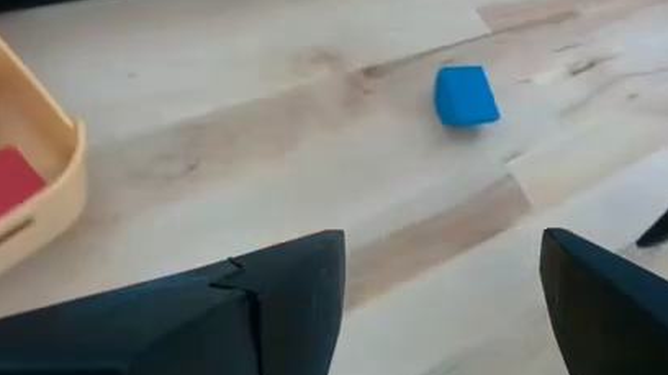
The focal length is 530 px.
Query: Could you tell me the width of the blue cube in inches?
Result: 1.5
